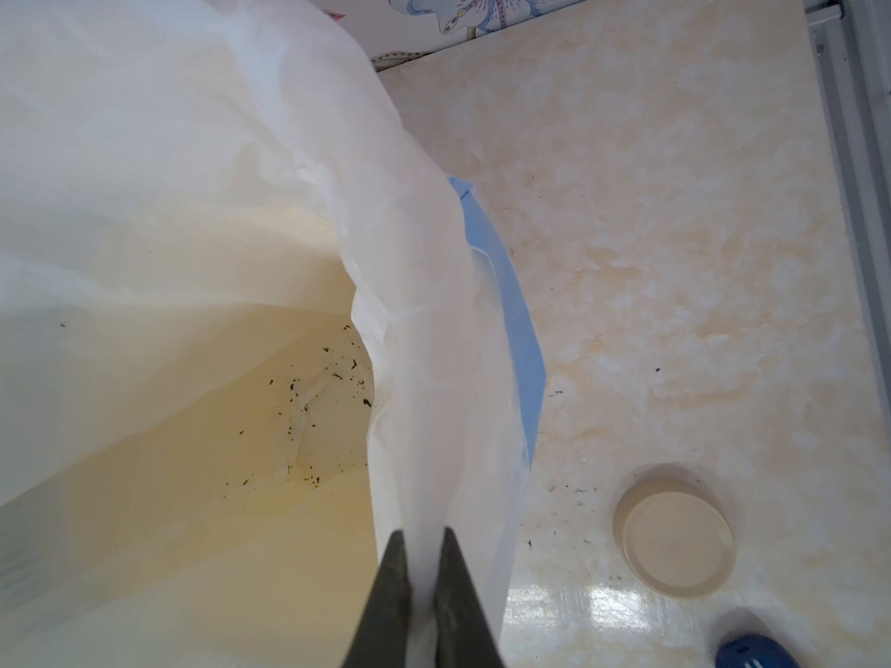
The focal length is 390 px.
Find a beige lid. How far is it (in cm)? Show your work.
Location: (672, 533)
Edge pixels: (633, 570), (714, 507)
Size in the image = √((714 - 633)² + (570 - 507)²) = 103 px
Physical size ≈ 8.0 cm
Distance from the camera = focal length × physical size / size in the image = 390 × 8.0 / 103 = 30.3 cm
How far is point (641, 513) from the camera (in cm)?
31.7
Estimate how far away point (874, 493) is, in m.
0.294
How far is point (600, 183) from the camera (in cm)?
34.7
